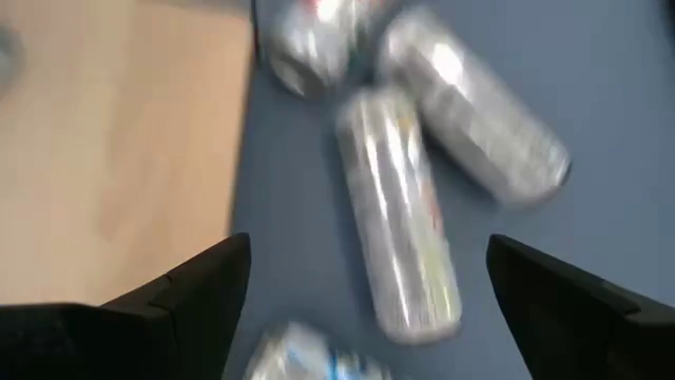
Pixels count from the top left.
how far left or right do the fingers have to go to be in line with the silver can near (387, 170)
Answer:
0.7 in to the right, roughly.
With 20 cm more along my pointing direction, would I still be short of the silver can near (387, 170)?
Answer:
no
